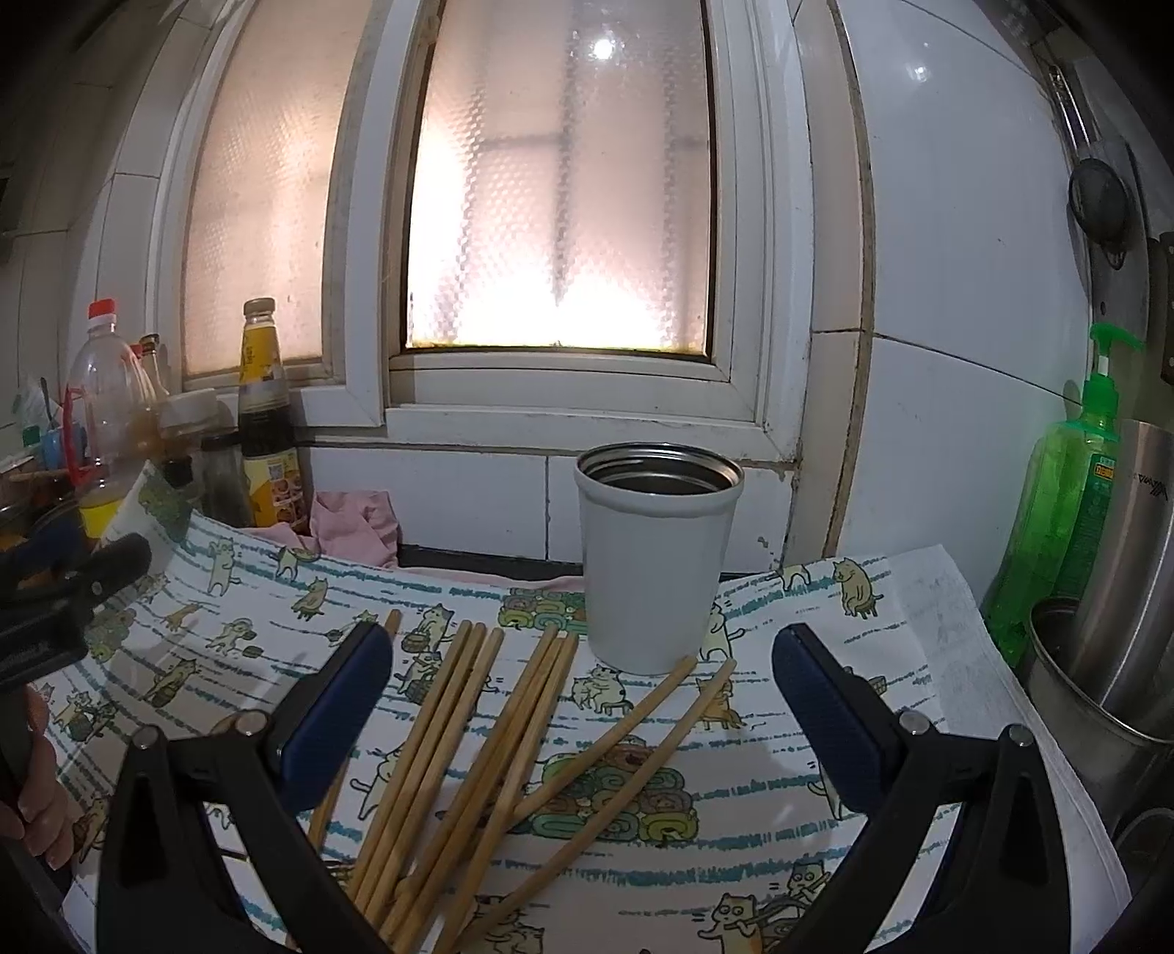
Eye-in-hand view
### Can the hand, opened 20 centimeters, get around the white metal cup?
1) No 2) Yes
2) Yes

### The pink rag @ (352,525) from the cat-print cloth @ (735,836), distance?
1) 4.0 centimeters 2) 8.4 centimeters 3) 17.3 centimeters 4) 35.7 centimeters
4) 35.7 centimeters

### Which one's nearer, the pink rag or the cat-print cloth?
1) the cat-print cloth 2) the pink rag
1) the cat-print cloth

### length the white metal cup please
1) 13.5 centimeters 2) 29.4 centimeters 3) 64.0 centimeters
1) 13.5 centimeters

